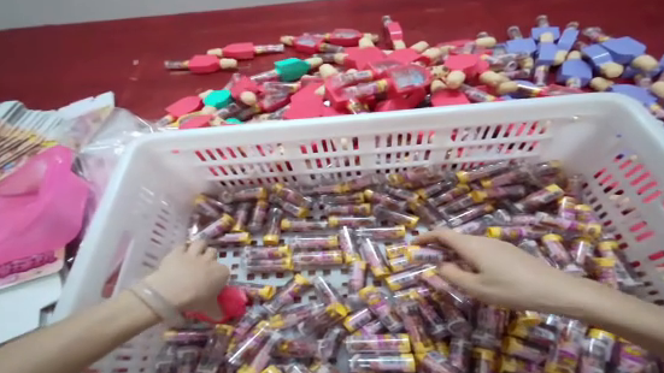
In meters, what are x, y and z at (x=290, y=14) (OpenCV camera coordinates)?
(-0.119, -0.641, 1.046)

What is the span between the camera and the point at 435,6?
99.4cm

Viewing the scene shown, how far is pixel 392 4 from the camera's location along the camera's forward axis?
102.1cm

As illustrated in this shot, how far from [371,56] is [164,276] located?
53.8 centimetres

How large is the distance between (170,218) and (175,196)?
0.041 meters

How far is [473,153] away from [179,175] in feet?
1.373

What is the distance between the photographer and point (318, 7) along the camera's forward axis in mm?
1053

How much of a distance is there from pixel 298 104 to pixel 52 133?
20.29 inches

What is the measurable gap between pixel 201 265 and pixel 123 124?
471 mm

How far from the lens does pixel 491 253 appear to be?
0.324 m

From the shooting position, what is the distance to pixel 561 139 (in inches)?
19.91

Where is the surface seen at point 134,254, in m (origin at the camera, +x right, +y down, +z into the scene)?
(-0.228, 0.104, 0.431)

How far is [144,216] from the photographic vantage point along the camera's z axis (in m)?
0.463

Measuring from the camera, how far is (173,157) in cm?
51.3

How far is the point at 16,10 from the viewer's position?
1166 mm

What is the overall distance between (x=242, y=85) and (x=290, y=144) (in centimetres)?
31.7

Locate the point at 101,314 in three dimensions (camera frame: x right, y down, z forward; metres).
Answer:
(-0.191, 0.139, 0.310)

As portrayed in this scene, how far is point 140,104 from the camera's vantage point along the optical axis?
829mm
